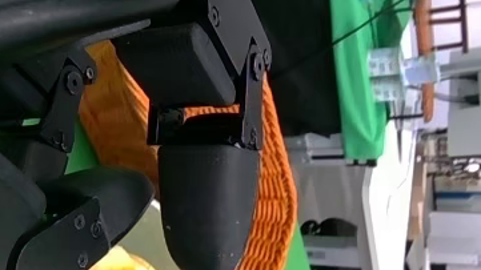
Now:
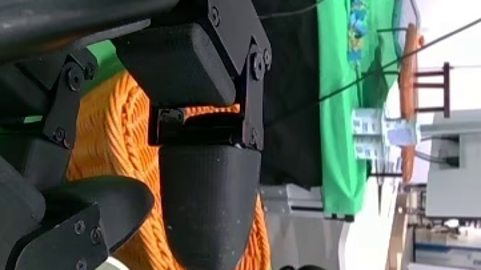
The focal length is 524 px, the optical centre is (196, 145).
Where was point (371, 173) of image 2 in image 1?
[390, 116]
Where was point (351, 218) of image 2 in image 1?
[373, 163]
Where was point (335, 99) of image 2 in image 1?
[349, 40]
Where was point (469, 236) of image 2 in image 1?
out of view
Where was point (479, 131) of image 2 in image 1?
out of view
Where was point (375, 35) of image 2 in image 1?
out of view
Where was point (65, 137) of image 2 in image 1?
on the gripper
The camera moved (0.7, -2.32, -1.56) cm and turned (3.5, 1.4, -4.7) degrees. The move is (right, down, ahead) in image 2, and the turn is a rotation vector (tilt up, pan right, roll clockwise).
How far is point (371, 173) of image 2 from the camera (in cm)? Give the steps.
In image 1: (390, 116)
Lens distortion: small
Corrected for the turn = (390, 116) rotated by (-3.5, -1.4, 4.7) degrees = (376, 163)
Shift in y = 163 - 173 = -10 px
Pixels from centre = 163 - 145 = 18 px
Depth = (focal length * move down - pixels from centre * move ahead) / shift = (524 * (-2.32) - 18 * (-1.56)) / (-10) = (-1215.68 - (-28.08)) / (-10) = -1187.6 / (-10) = 118.8 cm
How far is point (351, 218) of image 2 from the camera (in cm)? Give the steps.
In image 1: (373, 163)
Lens distortion: small
Corrected for the turn = (373, 163) rotated by (-3.5, -1.4, 4.7) degrees = (356, 209)
Shift in y = 209 - 218 = -9 px, too small to triangulate
Depth: about 107.6 cm
